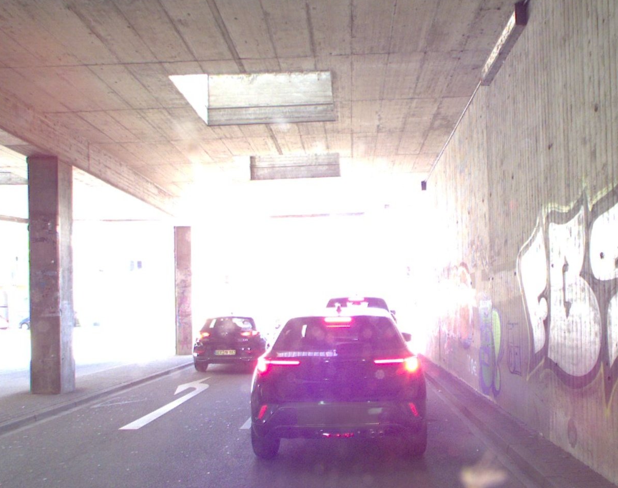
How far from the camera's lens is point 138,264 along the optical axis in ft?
177

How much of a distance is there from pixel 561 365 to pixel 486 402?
255 cm

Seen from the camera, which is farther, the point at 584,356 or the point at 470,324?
the point at 470,324

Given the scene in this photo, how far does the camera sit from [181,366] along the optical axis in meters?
13.0

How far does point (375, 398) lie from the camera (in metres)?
4.66

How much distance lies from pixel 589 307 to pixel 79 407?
24.2ft

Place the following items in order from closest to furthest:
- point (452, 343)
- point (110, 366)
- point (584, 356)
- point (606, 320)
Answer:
point (606, 320) < point (584, 356) < point (452, 343) < point (110, 366)

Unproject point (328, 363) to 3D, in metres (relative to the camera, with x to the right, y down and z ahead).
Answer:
(0.21, 1.12, 4.57)

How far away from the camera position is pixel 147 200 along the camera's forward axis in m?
12.9

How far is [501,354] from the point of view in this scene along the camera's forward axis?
659 centimetres

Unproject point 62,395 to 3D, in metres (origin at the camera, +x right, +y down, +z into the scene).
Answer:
(-4.05, 2.54, 8.49)

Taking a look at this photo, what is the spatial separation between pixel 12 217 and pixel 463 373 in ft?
54.6

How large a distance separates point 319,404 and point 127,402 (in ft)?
16.1

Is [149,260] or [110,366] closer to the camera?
[110,366]

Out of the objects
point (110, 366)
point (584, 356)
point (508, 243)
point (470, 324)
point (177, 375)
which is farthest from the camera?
point (110, 366)

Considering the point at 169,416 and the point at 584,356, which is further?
the point at 169,416

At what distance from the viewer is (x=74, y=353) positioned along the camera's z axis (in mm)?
9224

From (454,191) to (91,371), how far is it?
9.76m

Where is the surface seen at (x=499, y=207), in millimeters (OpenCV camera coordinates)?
(2655, -478, 6724)

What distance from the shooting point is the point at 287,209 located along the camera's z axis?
17.0 metres

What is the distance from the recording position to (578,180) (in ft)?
14.4

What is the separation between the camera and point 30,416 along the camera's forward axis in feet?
23.0

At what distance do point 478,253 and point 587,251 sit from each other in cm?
377
